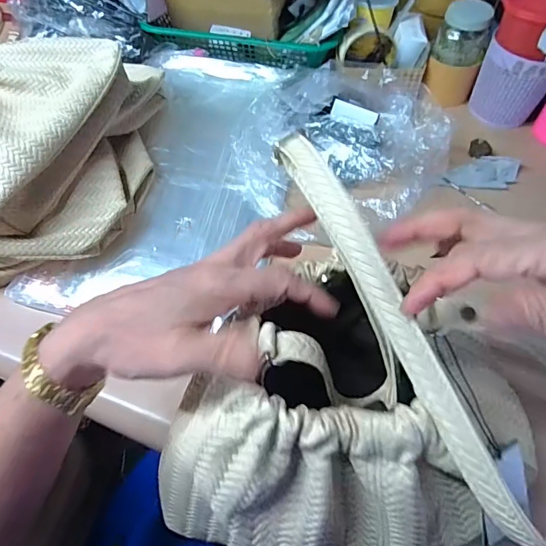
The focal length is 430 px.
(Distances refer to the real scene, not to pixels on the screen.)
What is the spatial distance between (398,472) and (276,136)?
432 millimetres

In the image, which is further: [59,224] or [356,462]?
[59,224]

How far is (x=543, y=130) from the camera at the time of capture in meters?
0.61

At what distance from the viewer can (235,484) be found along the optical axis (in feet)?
0.88

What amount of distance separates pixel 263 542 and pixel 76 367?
0.17 meters

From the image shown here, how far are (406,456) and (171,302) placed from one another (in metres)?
0.15

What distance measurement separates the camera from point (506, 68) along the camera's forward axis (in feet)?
1.81

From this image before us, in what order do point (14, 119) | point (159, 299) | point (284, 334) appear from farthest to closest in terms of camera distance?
point (14, 119)
point (284, 334)
point (159, 299)

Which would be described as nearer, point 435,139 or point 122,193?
point 122,193

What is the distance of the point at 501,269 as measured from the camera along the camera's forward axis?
213 millimetres

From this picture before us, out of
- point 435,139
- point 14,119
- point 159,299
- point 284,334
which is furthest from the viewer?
point 435,139

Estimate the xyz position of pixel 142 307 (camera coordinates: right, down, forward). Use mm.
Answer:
(-74, 17, 239)

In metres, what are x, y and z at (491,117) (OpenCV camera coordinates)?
(0.319, -0.235, 0.631)

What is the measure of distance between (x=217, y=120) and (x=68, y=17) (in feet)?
1.10

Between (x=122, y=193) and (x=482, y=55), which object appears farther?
(x=482, y=55)

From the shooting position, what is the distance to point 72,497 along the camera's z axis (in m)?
0.48

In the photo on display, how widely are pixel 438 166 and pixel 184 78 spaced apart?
0.42 metres

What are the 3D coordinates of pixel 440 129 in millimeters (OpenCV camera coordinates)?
(217, -193, 558)

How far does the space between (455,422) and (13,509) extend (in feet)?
0.84

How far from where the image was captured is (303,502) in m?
0.29

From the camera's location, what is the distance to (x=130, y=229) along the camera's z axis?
53.2 centimetres

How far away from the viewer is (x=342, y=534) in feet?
1.07

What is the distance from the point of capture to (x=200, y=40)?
665 mm
